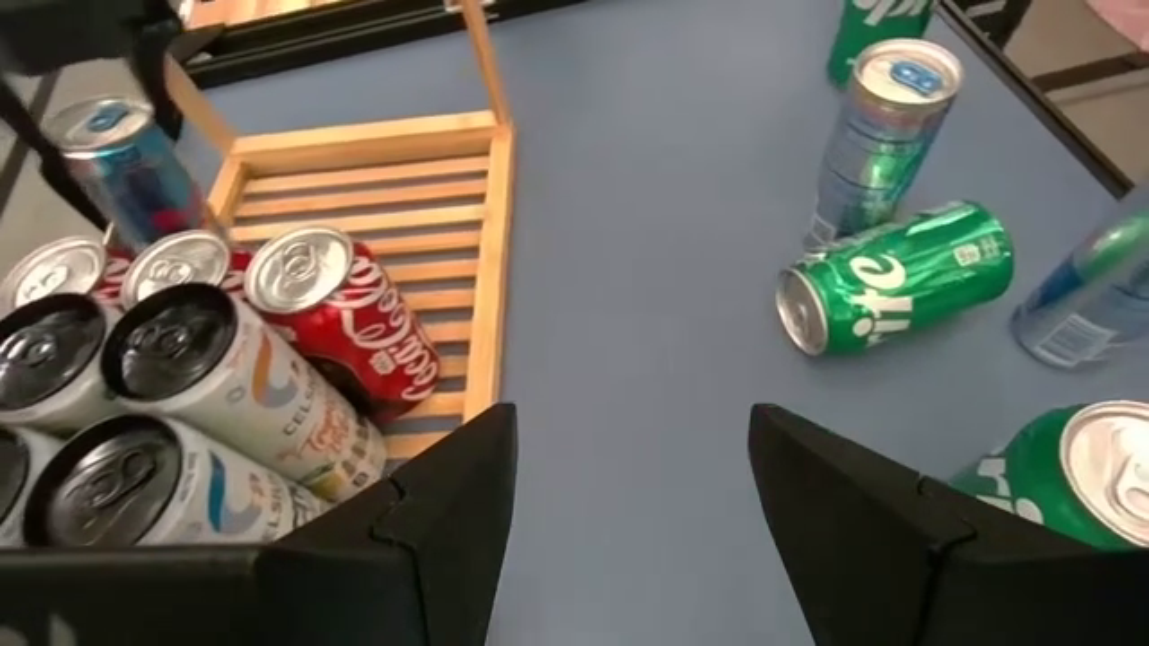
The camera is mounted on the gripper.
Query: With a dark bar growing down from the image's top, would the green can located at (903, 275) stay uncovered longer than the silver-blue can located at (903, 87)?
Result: yes
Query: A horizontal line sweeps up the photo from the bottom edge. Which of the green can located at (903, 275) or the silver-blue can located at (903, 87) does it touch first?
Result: the green can
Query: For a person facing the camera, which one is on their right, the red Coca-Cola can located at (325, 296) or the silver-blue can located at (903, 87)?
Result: the red Coca-Cola can
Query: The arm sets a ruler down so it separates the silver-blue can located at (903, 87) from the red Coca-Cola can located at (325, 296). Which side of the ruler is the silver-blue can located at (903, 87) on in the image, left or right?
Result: right
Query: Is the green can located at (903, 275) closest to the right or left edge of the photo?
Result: right
